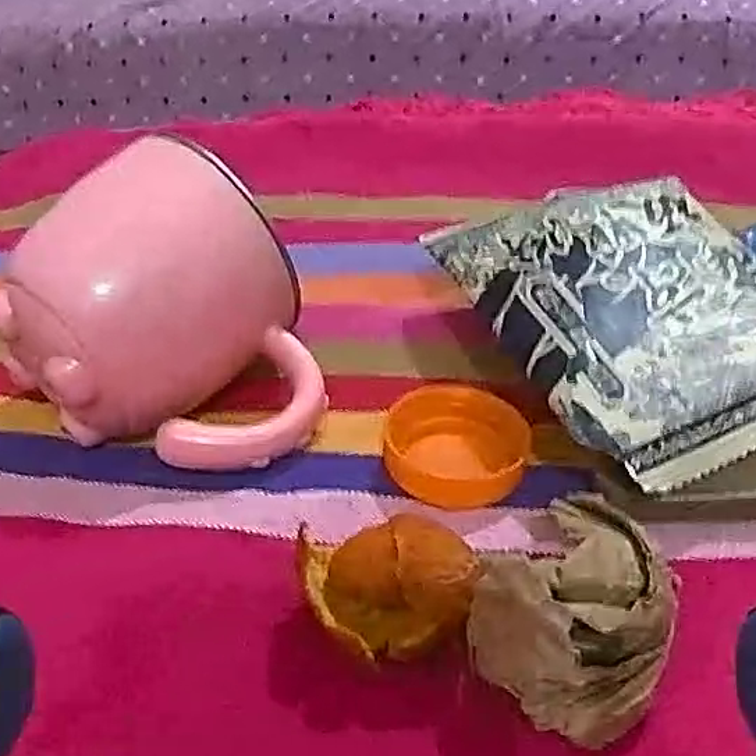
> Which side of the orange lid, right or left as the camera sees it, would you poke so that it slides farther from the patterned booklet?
Right.
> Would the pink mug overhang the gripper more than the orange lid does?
Yes.
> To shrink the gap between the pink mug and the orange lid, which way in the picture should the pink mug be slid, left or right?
Right.
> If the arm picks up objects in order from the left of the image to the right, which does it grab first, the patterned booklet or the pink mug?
The pink mug.
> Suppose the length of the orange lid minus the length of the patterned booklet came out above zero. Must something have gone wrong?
Yes.
